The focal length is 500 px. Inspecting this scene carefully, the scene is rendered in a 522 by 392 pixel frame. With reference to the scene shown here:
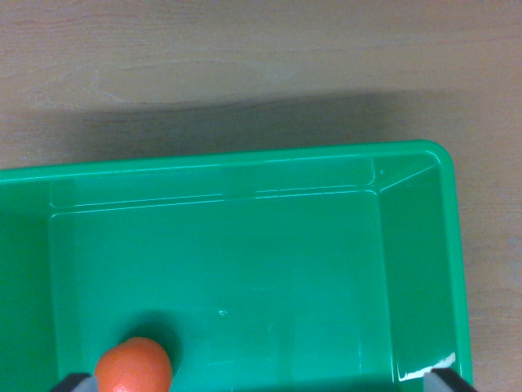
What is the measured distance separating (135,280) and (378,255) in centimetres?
25.6

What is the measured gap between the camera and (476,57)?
54.0 cm

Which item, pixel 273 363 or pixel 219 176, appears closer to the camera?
pixel 219 176

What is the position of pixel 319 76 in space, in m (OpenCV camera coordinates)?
(0.059, -0.133, 0.536)

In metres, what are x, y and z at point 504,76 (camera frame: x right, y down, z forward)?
(0.258, -0.134, 0.540)

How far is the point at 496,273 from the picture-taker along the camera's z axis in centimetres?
53.0

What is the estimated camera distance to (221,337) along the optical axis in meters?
0.520

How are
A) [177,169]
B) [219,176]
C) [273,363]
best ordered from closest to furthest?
[177,169] → [219,176] → [273,363]

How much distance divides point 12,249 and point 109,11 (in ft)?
0.871

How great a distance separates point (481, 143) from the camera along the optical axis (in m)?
0.536

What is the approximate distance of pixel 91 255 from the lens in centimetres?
52.1

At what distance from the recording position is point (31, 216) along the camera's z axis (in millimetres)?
490

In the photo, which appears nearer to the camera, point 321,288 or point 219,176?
point 219,176

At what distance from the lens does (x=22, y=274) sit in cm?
47.3

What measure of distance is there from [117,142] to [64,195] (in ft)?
0.299

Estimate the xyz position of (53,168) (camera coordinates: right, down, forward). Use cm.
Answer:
(-16.8, -2.6, 39.9)

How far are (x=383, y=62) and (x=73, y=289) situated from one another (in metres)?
0.405

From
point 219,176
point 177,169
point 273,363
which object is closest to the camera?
point 177,169

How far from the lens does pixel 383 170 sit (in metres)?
0.454

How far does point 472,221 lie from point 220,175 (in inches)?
11.07

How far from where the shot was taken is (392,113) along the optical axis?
53.6 centimetres

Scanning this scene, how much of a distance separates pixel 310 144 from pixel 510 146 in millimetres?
213
